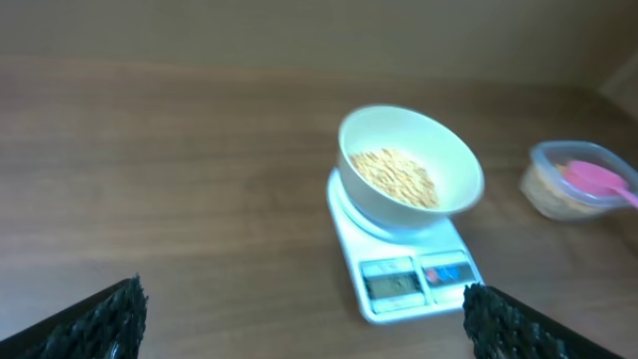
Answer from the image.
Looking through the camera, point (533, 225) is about 19.9 inches away.
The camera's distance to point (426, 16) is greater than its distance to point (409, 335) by 11.7 inches.
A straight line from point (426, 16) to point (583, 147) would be 13.8 inches long.
